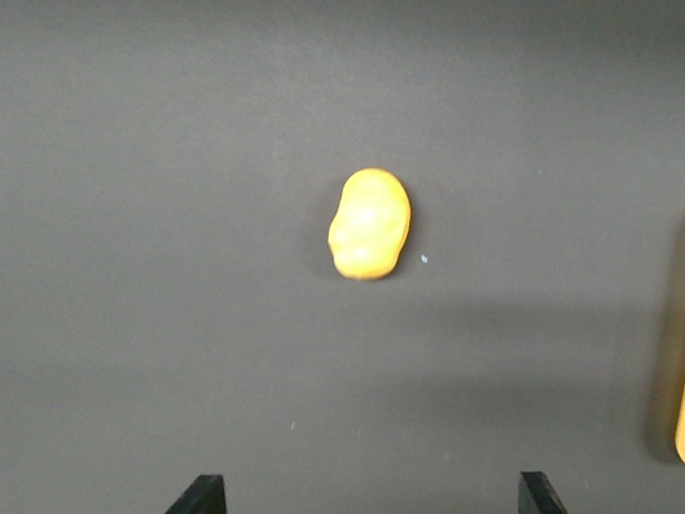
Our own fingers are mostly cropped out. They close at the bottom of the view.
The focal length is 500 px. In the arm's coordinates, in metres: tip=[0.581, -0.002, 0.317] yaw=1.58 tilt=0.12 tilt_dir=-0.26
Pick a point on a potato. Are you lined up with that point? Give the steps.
Potato: at (370, 224)
Going straight down, the gripper lands at: (405, 314)
Offset right in the picture: about -0.023 m
Offset up in the picture: about 0.085 m
Picture right, in the arm's axes = (cos(yaw), sin(yaw)) = (cos(1.58), sin(1.58)) = (-0.009, 1.000)
Picture up, in the arm's axes = (-sin(yaw), cos(yaw)) = (-1.000, -0.009)
Move = offset right * picture right + offset up * picture up = -0.023 * (-0.009, 1.000) + 0.085 * (-1.000, -0.009) = (-0.085, -0.024) m
Target = tip + move = (0.581, -0.002) + (-0.085, -0.024) = (0.496, -0.026) m
Distance to move = sqrt((-0.085)^2 + (-0.024)^2) = 0.088 m
Lined up (within 0.02 m)? 0.088 >= 0.02, so no
